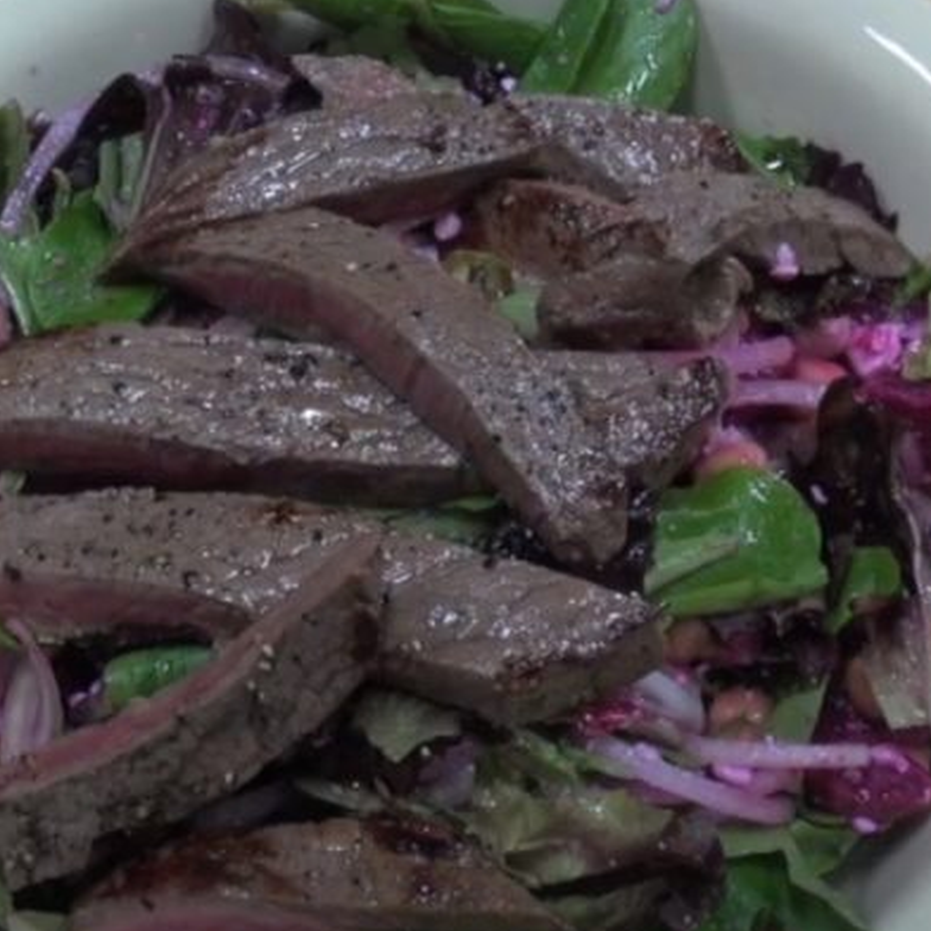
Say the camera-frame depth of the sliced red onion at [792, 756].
51.1 cm.
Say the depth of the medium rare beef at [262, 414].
51.0 cm.
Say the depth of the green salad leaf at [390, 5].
56.5 cm.
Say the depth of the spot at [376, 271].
51.6 cm.
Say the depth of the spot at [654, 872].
49.8 cm.
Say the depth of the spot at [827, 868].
51.0 cm.
